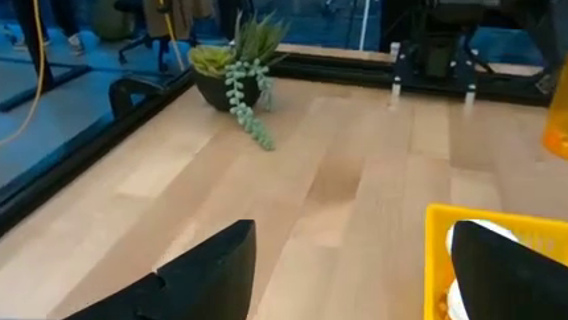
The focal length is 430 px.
**Question:** the camera and the point at (38,199) less than 90 centimeters apart?
**Answer:** Yes.

**Question:** Range to the point at (326,187)?
**Answer:** 44.6 centimeters.

**Question:** whether the point at (148,37) is farther from the viewer than the point at (395,0)
**Answer:** Yes.

**Question:** Estimate the extra distance from the camera to the point at (219,27) compared with the point at (386,143).
**Answer:** 258.6 centimeters.

**Question:** Tell me how far into the scene the point at (218,114) sits, measured from the camera.
**Answer:** 59.8 centimeters.

**Question:** Distance from the point at (219,27) to the point at (386,143)?
**Answer:** 280.9 centimeters.

**Question:** How far apart, point to point, are the point at (326,187) and the point at (218,114)?
**Answer:** 22.3 centimeters.

